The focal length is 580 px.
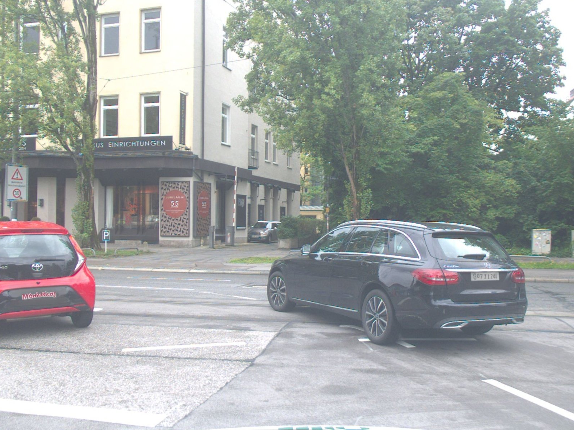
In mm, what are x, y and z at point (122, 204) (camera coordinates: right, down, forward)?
(-11156, -653, 39523)

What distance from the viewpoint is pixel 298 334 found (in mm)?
7718

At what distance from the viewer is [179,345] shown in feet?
23.3

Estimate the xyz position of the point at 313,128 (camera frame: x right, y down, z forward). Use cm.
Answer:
(95, -298, 2098)

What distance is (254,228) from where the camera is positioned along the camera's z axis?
124ft

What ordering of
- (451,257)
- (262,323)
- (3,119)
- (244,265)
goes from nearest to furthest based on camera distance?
(451,257)
(262,323)
(244,265)
(3,119)

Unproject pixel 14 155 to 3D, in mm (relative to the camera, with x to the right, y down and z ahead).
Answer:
(-12282, -2577, 26289)

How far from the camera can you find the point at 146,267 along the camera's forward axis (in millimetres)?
19894

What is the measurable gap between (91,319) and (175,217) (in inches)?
887

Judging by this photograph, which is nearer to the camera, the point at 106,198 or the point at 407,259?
the point at 407,259

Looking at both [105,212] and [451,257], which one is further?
[105,212]

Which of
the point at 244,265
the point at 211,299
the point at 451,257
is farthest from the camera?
the point at 244,265

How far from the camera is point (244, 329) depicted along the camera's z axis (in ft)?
26.6

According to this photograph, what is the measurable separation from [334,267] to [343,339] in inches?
50.4

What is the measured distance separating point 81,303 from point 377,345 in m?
3.91

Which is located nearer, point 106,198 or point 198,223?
point 198,223

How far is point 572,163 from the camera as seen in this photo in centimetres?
2509

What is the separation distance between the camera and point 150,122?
38.5 metres

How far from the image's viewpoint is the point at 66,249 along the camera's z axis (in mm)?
8456

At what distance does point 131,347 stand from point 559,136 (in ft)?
75.3

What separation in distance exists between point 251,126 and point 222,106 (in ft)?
23.1

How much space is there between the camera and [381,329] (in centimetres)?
734

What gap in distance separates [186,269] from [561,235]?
59.5 ft
